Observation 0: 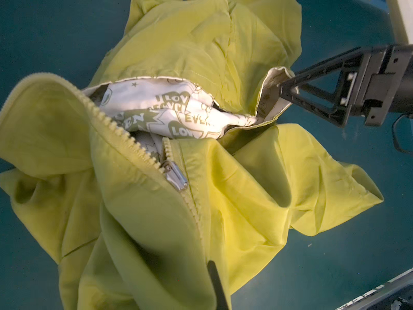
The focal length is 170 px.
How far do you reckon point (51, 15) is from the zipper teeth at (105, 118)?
Best guess: 25.7 cm.

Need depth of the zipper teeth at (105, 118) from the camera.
It's about 8.8 cm away.

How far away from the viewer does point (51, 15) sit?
Its depth is about 23.2 cm.

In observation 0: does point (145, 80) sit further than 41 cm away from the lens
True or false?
False

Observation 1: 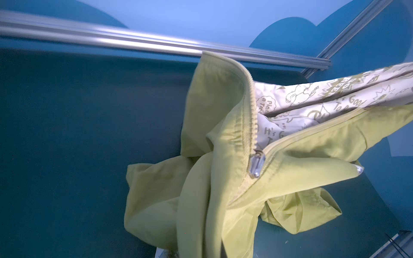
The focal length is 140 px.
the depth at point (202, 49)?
Approximately 43.1 cm.

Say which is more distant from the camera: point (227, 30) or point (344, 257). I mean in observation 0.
I think point (344, 257).

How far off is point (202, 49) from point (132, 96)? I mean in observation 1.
I get 24.0 cm.

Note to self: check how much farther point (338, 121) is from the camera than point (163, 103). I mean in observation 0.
Around 2.7 cm deeper.

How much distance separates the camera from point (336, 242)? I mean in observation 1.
The camera is 41.4 cm from point (336, 242).

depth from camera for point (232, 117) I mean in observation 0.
The depth is 22.3 cm.

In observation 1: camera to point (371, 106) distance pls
Its depth is about 18.2 cm.

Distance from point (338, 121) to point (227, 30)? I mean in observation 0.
About 18.3 cm apart.

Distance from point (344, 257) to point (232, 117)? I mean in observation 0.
Somewhere around 37.8 cm.

